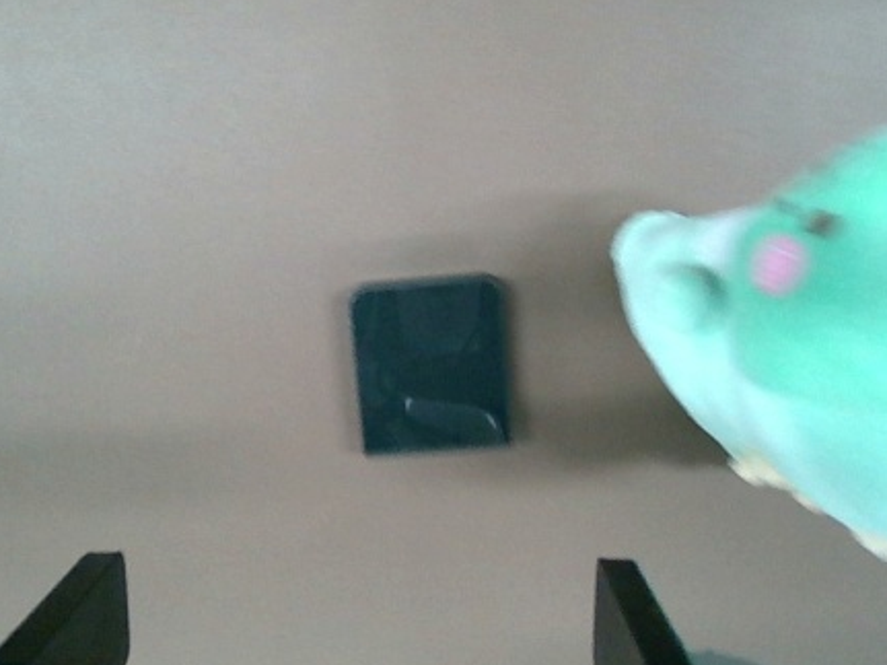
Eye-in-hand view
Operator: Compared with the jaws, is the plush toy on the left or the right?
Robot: right
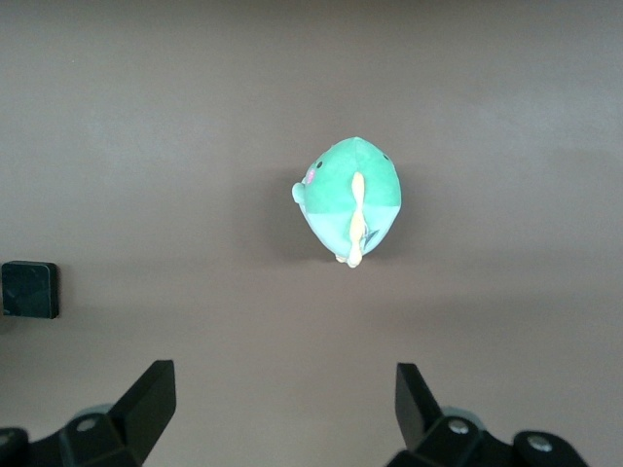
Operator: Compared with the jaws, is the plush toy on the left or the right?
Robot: right
